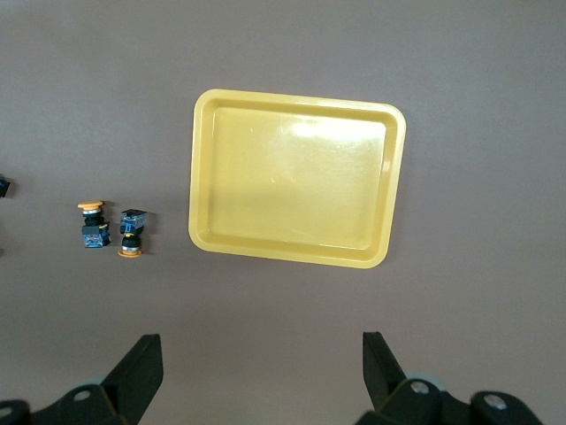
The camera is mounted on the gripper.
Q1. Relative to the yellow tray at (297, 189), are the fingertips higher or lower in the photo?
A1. lower

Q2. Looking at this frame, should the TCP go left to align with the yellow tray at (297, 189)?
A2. nope

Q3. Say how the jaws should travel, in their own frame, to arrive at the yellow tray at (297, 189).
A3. right 1.4 inches / up 2.0 inches / forward 16.7 inches

